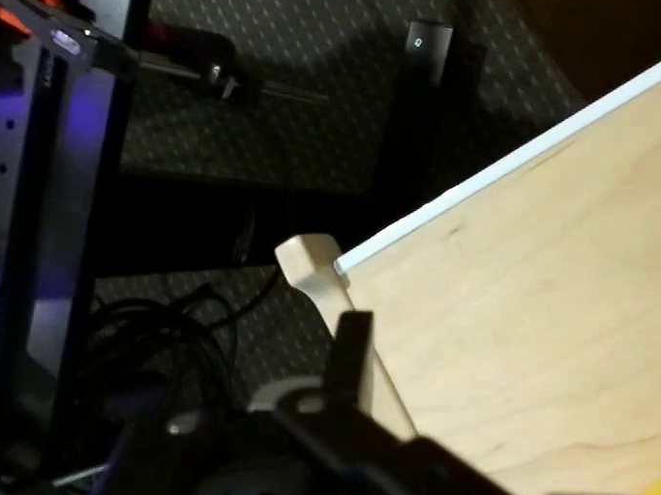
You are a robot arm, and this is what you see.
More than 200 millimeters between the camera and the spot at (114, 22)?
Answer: Yes
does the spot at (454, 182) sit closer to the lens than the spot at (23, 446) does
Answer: No
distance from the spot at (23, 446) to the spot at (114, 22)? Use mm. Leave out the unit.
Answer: 253
